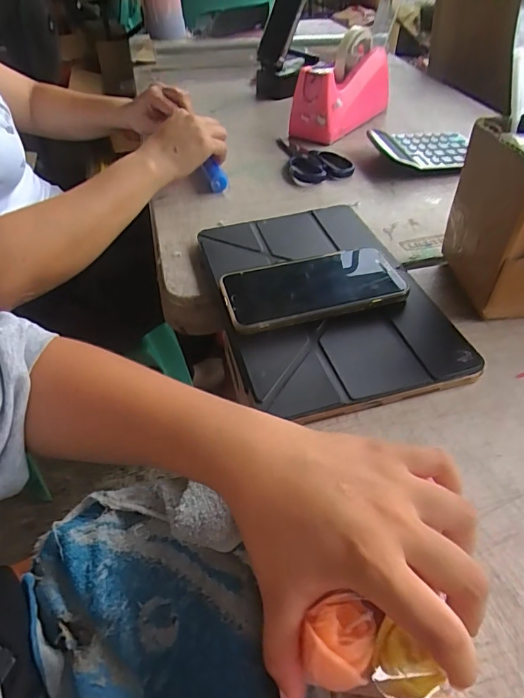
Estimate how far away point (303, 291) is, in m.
0.403
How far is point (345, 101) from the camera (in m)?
0.705
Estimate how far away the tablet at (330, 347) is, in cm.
42.2
